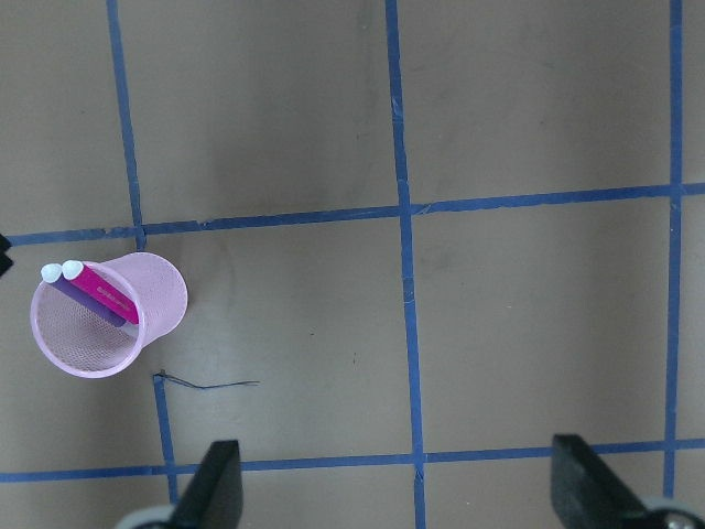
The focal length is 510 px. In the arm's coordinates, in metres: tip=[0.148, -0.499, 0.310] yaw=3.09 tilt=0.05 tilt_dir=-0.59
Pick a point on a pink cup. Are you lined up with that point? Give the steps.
Pink cup: pixel (82, 344)
Spot straight below the gripper: (384, 298)
Error right in the image: about -0.253 m
Error up in the image: about -0.026 m
Image right, in the arm's axes = (cos(yaw), sin(yaw)) = (cos(3.09), sin(3.09)) = (-0.999, 0.052)
Image up, in the arm's axes = (-sin(yaw), cos(yaw)) = (-0.052, -0.999)
Move = error right * image right + error up * image up = -0.253 * (-0.999, 0.052) + (-0.026) * (-0.052, -0.999) = (0.254, 0.013) m
Goal = tip + move = (0.148, -0.499) + (0.254, 0.013) = (0.402, -0.486) m
Length of the move = sqrt(0.254^2 + 0.013^2) = 0.254 m
Lined up (within 0.02 m)? 0.254 >= 0.02, so no
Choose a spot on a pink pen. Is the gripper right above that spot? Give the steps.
Pink pen: pixel (77, 272)
Spot straight below the gripper: (384, 298)
Error right in the image: about -0.219 m
Error up in the image: about 0.040 m
Image right, in the arm's axes = (cos(yaw), sin(yaw)) = (cos(3.09), sin(3.09)) = (-0.999, 0.052)
Image up, in the arm's axes = (-sin(yaw), cos(yaw)) = (-0.052, -0.999)
Move = error right * image right + error up * image up = -0.219 * (-0.999, 0.052) + 0.040 * (-0.052, -0.999) = (0.217, -0.051) m
Goal = tip + move = (0.148, -0.499) + (0.217, -0.051) = (0.365, -0.550) m
Length of the move = sqrt(0.217^2 + (-0.051)^2) = 0.223 m
Lined up (within 0.02 m)? 0.223 >= 0.02, so no
